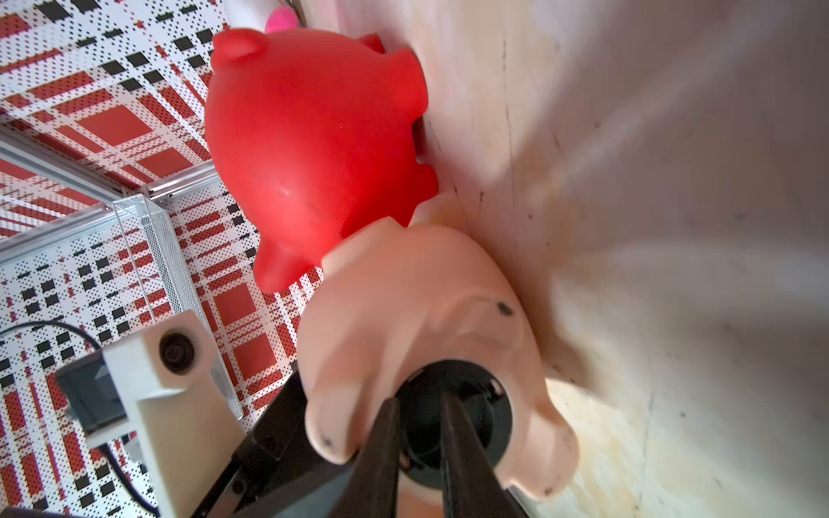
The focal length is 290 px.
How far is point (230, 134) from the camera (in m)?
0.12
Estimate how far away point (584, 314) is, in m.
0.10
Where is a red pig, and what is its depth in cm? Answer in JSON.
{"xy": [315, 103], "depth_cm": 11.5}
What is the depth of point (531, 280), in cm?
12.0
